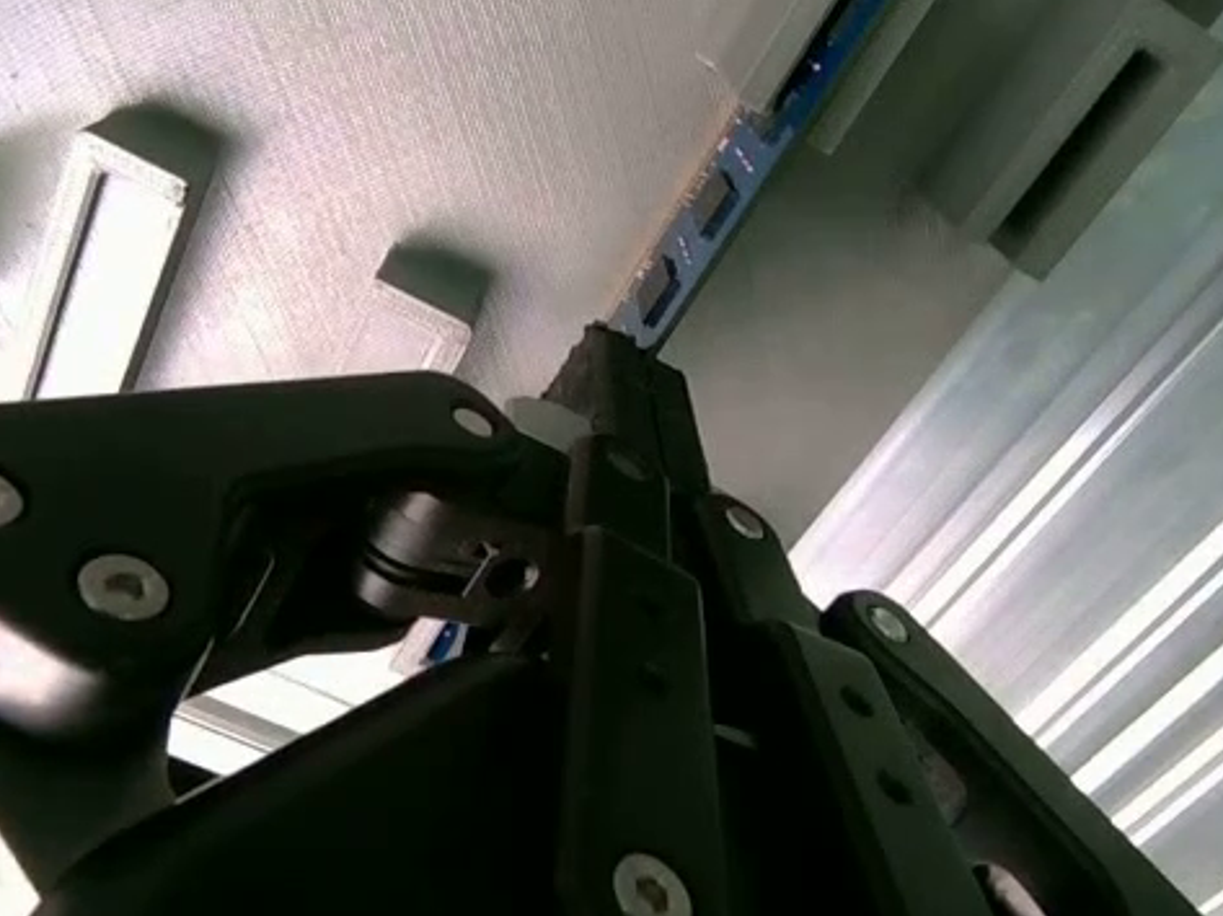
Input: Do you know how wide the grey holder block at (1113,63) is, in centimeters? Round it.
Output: Approximately 2 cm
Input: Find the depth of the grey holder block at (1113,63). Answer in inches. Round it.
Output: Approximately 5 in
